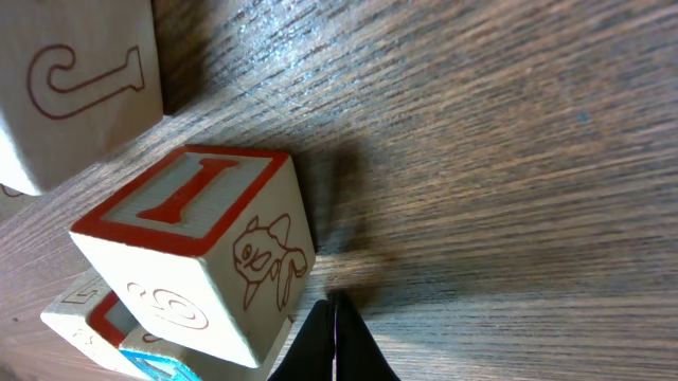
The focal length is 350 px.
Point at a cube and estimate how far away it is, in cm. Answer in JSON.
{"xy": [194, 241], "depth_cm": 5.1}
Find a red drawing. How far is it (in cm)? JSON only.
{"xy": [53, 61], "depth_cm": 4.7}
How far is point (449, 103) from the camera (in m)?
0.053
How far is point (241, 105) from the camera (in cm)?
6.7
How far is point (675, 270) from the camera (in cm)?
5.6
